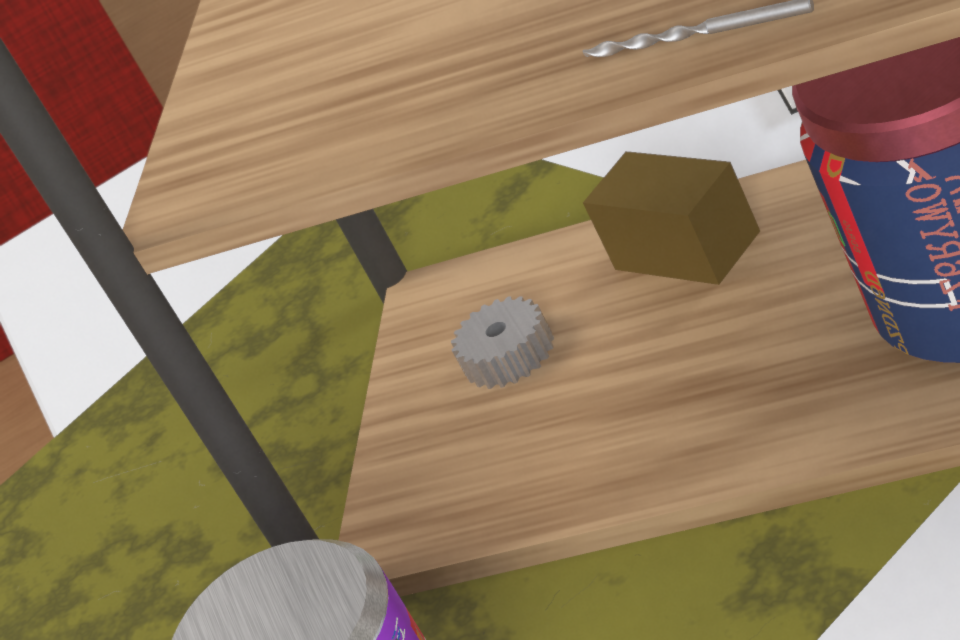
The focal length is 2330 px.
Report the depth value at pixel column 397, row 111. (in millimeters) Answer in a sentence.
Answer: The z-distance from the camera to pixel column 397, row 111 is 709 millimetres.
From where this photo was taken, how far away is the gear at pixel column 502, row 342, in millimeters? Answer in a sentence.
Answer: The gear at pixel column 502, row 342 appears at a camera distance of 844 millimetres.
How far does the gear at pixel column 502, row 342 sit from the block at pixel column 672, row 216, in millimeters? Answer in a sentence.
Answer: distance from the block at pixel column 672, row 216 to the gear at pixel column 502, row 342 is roughly 77 millimetres
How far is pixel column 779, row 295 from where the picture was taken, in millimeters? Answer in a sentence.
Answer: In this image, the depth of pixel column 779, row 295 is roughly 821 millimetres.
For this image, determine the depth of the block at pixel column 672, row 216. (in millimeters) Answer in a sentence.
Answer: The block at pixel column 672, row 216 appears at a camera distance of 827 millimetres.
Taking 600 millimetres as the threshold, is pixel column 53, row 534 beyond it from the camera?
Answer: Yes.
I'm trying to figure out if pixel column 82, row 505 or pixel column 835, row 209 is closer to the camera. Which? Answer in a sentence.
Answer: Weighing pixel column 82, row 505 against pixel column 835, row 209 for camera distance, the nearer is pixel column 835, row 209.
